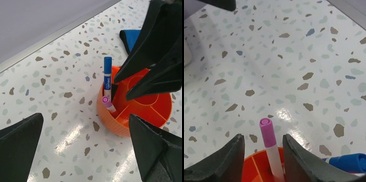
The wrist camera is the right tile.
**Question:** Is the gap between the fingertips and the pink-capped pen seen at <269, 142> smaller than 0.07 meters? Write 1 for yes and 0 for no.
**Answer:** 1

